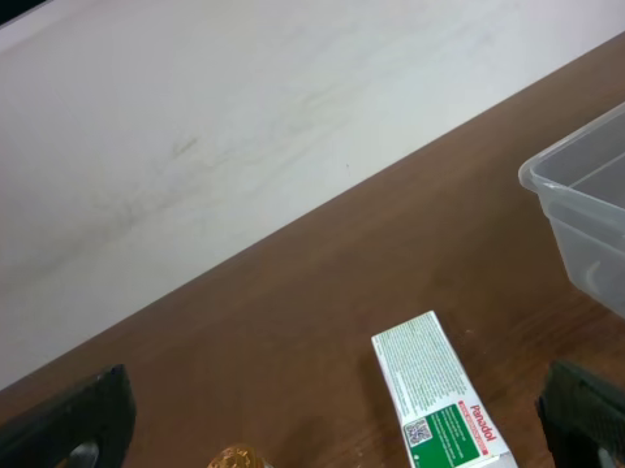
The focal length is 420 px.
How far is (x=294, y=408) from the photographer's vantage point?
33.8 cm

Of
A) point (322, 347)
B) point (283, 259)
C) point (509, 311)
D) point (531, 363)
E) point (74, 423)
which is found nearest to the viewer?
point (74, 423)

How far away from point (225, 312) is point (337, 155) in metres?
0.27

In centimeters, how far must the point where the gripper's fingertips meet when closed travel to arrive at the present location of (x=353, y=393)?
24.3

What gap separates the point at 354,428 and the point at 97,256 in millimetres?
474

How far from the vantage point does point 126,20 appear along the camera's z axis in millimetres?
511

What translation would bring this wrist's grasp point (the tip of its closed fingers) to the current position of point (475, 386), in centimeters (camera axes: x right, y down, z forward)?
(10.2, 6.7, 17.6)

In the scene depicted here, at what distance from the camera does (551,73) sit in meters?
0.63

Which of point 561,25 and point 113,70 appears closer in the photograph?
point 113,70

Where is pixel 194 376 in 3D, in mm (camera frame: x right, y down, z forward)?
(-121, 148, 445)

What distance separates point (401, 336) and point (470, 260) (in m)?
0.12

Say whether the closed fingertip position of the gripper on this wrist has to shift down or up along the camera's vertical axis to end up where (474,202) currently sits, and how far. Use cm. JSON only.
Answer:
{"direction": "up", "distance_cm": 6.9}

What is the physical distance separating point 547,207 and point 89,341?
64.9 centimetres

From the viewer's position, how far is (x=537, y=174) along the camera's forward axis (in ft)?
0.85

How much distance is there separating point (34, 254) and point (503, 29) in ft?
2.39

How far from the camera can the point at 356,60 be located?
1.876 ft

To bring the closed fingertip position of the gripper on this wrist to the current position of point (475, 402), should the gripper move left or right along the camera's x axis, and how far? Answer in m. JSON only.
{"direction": "right", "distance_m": 0.087}

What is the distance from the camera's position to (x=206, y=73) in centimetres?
54.7

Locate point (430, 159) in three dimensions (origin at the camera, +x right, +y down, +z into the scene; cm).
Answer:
(16.7, -10.6, 58.9)

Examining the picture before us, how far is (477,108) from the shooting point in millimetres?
627

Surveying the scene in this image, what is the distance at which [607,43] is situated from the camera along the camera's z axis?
61.7 cm

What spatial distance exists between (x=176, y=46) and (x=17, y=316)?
1.457 feet

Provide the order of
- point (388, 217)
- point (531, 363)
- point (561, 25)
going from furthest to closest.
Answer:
point (561, 25) → point (388, 217) → point (531, 363)

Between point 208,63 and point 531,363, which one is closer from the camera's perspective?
point 531,363

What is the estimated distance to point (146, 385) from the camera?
47.8 centimetres

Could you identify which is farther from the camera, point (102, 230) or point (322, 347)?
point (102, 230)

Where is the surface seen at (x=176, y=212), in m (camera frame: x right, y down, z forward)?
(-0.190, -0.030, 0.610)
